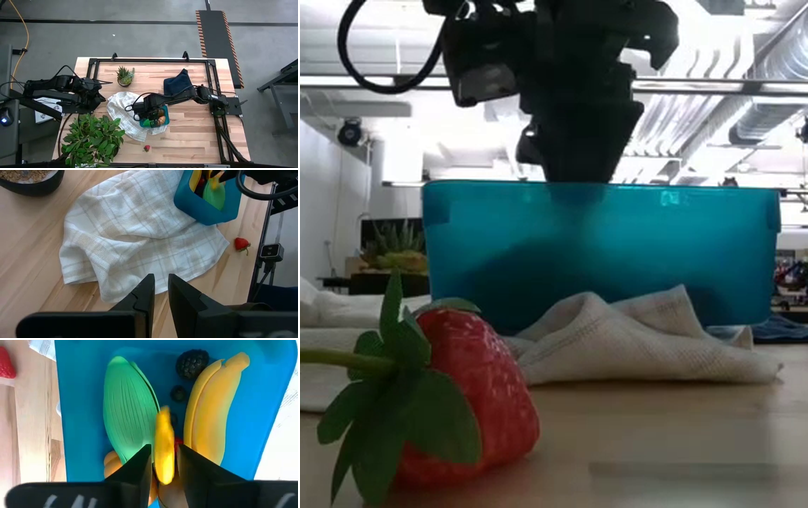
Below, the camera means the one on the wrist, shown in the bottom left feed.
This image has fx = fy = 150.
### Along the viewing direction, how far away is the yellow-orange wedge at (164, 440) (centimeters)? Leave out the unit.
10.3

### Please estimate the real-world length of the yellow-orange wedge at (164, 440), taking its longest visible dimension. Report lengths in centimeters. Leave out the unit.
5.7

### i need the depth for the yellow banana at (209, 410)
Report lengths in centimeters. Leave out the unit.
11.9

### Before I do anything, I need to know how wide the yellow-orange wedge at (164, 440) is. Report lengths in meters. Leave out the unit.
0.013

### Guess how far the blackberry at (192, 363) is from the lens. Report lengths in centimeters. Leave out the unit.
12.2

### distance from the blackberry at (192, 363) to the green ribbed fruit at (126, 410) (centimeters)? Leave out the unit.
6.5

